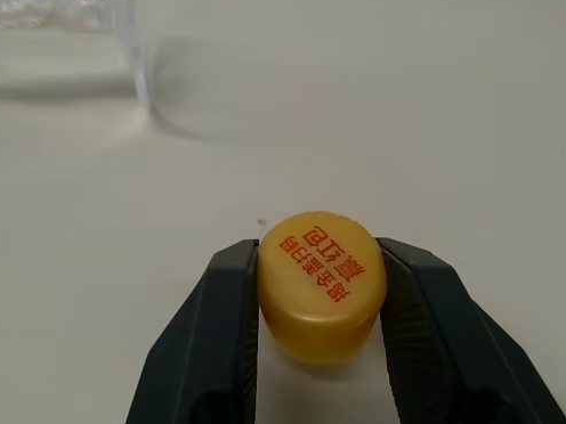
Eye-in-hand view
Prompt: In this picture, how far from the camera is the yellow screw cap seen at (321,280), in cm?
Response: Roughly 8.4 cm

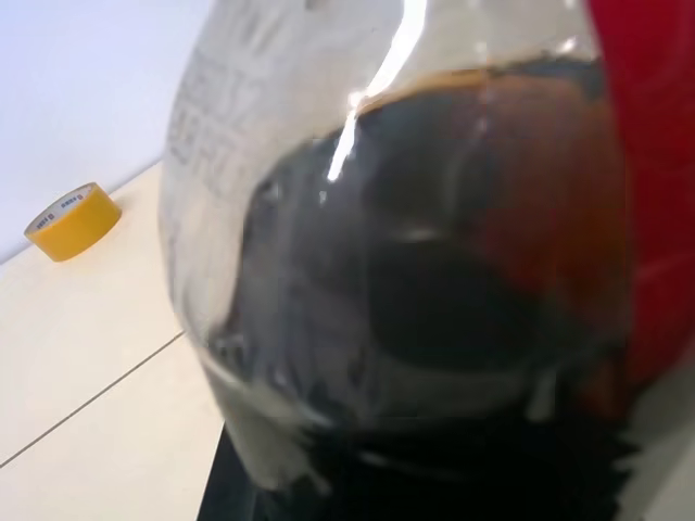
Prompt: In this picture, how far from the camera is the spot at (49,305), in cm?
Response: Roughly 40.1 cm

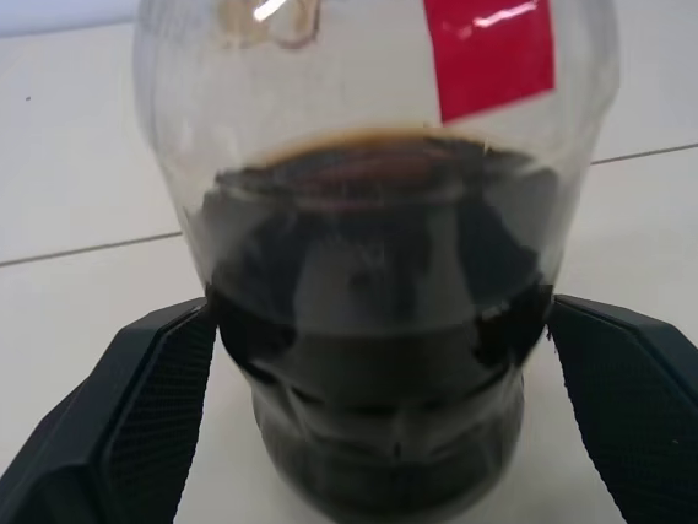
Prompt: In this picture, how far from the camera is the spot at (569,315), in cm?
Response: Roughly 9.0 cm

